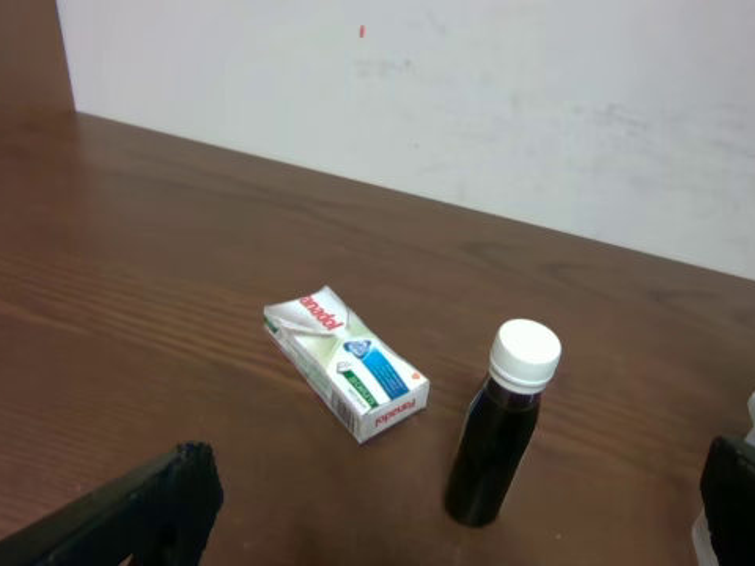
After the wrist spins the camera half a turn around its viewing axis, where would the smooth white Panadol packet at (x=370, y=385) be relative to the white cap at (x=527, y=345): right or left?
right
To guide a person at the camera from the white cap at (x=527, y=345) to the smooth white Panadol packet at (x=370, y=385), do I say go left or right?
left
